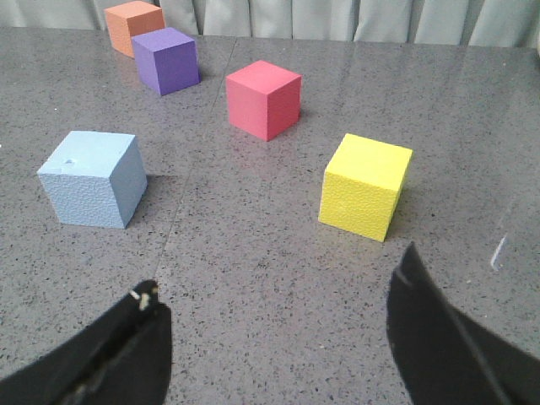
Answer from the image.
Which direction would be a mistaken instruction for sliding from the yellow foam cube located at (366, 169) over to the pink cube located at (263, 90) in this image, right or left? Right
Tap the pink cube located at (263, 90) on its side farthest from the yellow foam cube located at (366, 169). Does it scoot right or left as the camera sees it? Right
